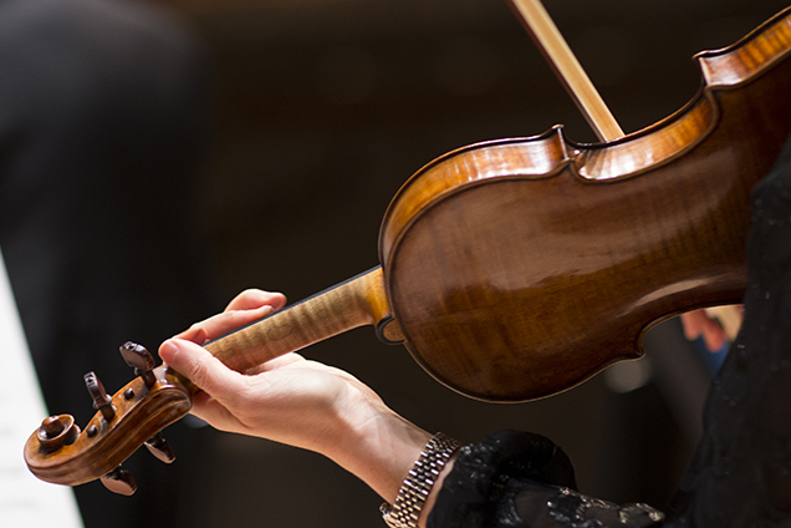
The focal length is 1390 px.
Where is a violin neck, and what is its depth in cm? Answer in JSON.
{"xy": [305, 323], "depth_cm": 75.8}
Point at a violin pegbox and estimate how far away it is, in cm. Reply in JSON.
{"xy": [111, 427], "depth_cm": 74.0}
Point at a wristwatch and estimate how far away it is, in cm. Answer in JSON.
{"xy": [418, 487], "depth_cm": 73.7}
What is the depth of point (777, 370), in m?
0.601
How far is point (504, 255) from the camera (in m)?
0.717
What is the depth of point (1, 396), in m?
1.019
